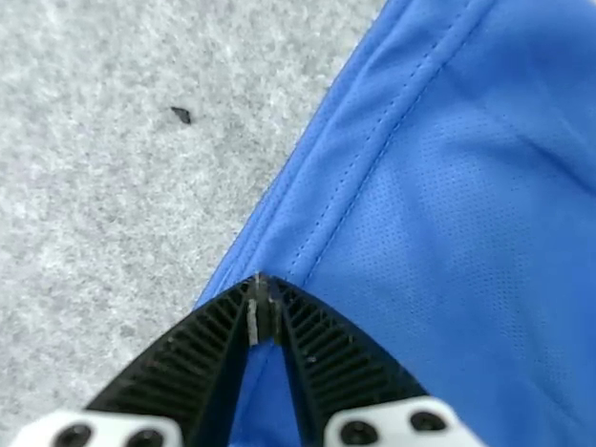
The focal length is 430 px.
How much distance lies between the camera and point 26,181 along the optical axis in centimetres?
12.7

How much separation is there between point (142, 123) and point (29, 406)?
3.94 inches

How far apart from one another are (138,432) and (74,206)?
80mm

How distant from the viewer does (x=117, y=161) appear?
0.415 feet

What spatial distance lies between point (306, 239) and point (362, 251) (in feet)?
0.055

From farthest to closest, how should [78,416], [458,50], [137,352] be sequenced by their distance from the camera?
[137,352], [458,50], [78,416]

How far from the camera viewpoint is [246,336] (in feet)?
0.374

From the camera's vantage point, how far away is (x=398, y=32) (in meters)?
0.114

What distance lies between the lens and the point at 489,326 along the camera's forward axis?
0.132 m

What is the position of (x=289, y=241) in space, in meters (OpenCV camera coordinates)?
(-0.002, 0.005, 0.123)

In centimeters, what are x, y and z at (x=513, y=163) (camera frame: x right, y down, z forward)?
(5.9, -1.6, 12.2)

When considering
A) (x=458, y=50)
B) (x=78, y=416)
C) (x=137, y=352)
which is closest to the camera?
(x=78, y=416)

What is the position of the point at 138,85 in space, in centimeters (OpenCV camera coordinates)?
(-4.5, -3.9, 12.3)

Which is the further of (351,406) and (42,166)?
(42,166)

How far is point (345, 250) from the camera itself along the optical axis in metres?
0.126

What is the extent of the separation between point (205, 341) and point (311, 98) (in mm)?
72

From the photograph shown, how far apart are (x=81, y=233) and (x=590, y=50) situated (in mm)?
150

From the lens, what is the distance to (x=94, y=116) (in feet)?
0.406

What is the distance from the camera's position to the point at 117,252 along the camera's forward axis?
13.2 centimetres

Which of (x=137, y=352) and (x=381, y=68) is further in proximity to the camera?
(x=137, y=352)

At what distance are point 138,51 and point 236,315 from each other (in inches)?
3.09

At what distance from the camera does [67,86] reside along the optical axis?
0.400ft
